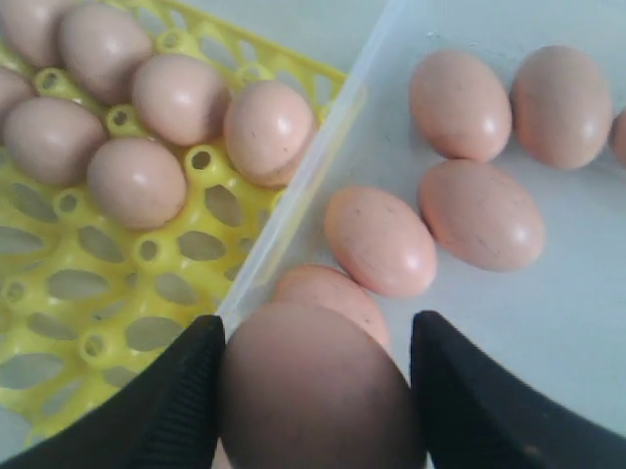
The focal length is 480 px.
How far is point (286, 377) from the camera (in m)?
0.094
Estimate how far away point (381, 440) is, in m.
0.091
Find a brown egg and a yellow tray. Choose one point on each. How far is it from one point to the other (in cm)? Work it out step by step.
Brown egg: pixel (561, 100), depth: about 20.8 cm
Yellow tray: pixel (99, 295), depth: about 25.5 cm
Offset across the image: about 23.7 cm
Depth offset = 25.5 - 20.8 = 4.7 cm
Distance = sqrt(offset across the image^2 + depth offset^2) = sqrt(23.7^2 + 4.7^2) = 24.2 cm
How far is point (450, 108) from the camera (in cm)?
21.5
